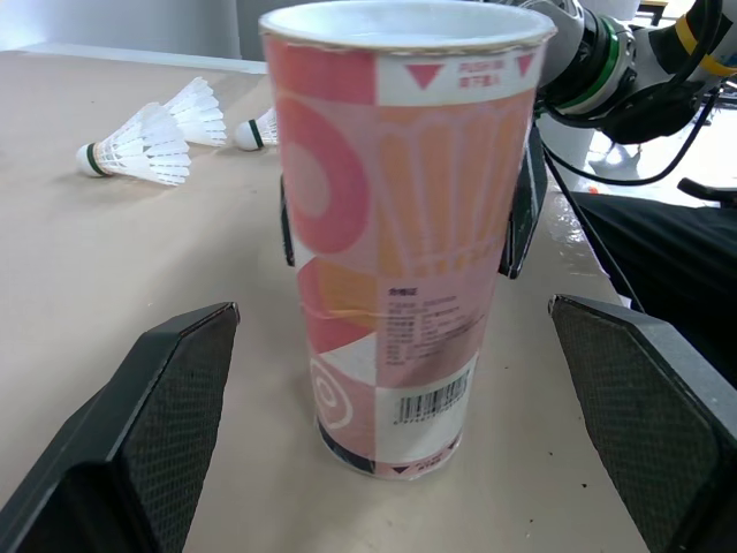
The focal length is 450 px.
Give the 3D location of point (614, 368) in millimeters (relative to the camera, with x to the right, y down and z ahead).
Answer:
(42, 16, 78)

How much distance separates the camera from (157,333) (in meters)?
0.077

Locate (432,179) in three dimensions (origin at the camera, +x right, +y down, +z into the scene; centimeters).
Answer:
(1.3, -2.1, 9.5)

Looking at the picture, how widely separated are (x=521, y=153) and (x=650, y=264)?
0.890m

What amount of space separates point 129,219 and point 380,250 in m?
0.261

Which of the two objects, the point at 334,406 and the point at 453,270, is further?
the point at 334,406

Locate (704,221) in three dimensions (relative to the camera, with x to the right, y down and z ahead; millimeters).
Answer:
(642, -107, 860)

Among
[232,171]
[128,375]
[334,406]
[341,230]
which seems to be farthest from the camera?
[232,171]

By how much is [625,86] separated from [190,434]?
14.60 inches

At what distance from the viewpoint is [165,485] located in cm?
6.5

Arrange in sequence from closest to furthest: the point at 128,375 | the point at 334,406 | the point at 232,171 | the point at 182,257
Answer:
the point at 128,375 → the point at 334,406 → the point at 182,257 → the point at 232,171

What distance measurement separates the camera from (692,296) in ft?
2.720

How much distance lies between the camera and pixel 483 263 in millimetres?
118

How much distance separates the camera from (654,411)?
0.067m

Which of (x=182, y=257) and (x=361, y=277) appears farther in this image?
(x=182, y=257)

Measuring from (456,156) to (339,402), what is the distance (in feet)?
0.284

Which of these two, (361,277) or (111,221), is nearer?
(361,277)

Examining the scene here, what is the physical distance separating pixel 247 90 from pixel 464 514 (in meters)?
0.570

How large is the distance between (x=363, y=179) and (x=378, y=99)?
0.055ft

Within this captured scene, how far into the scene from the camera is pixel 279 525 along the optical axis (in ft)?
0.474

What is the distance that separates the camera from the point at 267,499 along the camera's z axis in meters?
0.152

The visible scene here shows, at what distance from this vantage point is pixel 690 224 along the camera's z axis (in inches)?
33.63

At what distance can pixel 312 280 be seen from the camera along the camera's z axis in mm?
121
